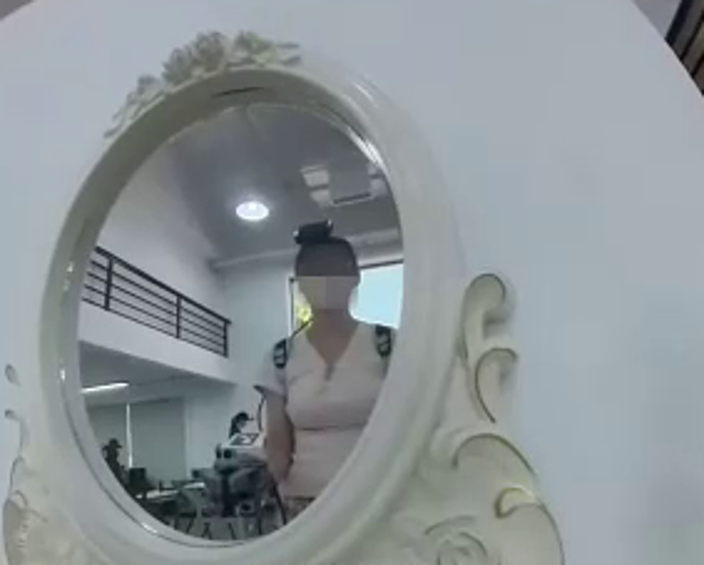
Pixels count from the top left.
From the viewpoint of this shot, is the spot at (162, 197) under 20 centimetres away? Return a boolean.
false
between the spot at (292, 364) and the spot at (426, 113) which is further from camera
the spot at (426, 113)
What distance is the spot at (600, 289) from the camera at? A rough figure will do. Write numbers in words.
thirty-three centimetres
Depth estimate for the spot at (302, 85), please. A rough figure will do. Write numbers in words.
forty-six centimetres
